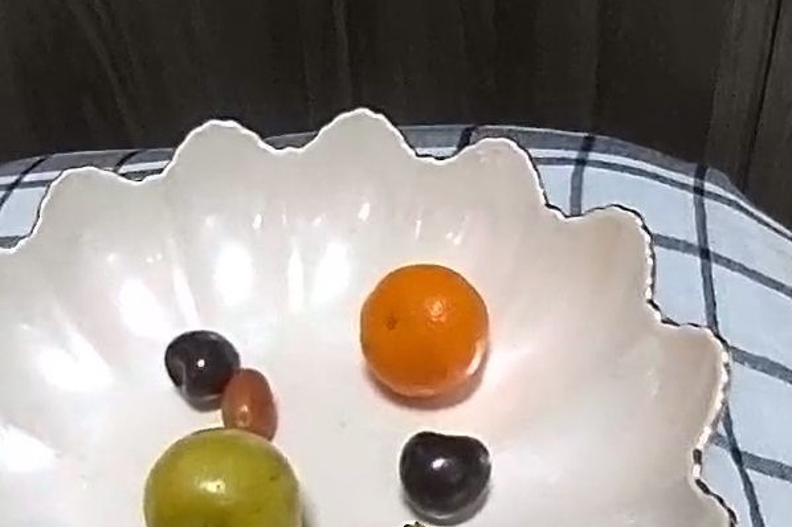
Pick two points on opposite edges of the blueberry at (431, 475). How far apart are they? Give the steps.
Physical size ≈ 2.7 cm
Edges: (400, 472), (489, 482)
Size in pixels = √((489 - 400)² + (482 - 472)²) = 90 px
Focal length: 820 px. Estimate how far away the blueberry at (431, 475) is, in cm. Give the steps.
Depth = focal length · physical size / size in pixels = 820 · 2.7 / 90 = 24.6 cm
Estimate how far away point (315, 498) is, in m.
0.271
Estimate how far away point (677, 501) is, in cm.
20.7
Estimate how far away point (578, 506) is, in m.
0.247
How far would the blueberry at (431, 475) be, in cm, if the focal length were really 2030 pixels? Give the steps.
Depth = focal length · physical size / size in pixels = 2030 · 2.7 / 90 = 60.9 cm
